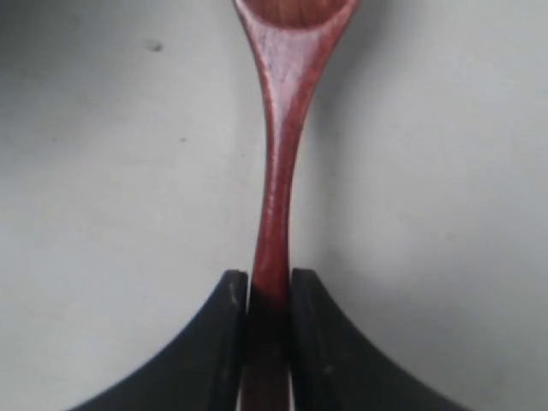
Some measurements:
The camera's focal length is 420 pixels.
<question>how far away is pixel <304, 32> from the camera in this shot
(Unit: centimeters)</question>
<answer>10.2 cm</answer>
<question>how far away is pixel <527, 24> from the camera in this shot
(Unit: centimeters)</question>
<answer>15.0 cm</answer>
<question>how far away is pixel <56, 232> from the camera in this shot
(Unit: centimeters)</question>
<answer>12.7 cm</answer>
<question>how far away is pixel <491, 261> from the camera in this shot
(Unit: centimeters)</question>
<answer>17.4 cm</answer>
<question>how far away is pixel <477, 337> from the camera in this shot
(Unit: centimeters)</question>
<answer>18.3 cm</answer>
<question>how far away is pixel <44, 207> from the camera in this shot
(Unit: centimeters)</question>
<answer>12.5 cm</answer>
